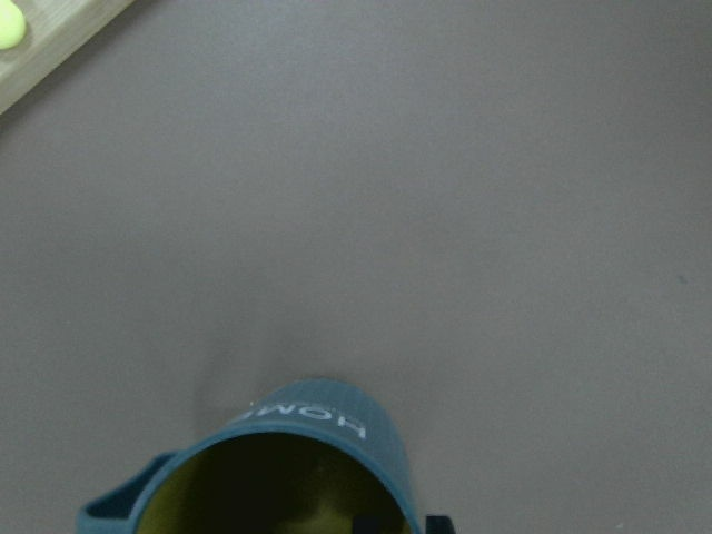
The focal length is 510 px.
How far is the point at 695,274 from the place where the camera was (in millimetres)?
229

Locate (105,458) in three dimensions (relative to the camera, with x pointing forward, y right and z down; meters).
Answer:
(0.237, -0.117, 0.090)

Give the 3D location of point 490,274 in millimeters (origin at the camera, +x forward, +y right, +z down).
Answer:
(234, 60, 4)

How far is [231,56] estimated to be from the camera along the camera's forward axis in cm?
24.5

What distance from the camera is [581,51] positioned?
0.237 metres

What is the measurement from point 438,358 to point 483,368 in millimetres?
20

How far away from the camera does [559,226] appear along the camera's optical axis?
233 millimetres

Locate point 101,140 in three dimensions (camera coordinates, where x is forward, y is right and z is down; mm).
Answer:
(246, -122, -60)

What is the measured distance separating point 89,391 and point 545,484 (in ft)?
0.695

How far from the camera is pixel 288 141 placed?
242 mm

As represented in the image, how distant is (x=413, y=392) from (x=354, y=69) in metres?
0.152

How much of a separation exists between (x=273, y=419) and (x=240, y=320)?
0.294 feet

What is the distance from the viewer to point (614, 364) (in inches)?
9.01

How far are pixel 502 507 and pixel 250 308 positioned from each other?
14.4cm

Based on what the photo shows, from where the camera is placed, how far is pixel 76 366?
0.789ft

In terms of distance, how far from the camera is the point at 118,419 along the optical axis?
0.781 ft

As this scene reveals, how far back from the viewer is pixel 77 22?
0.236 m

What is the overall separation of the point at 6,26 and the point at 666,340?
1.063 feet
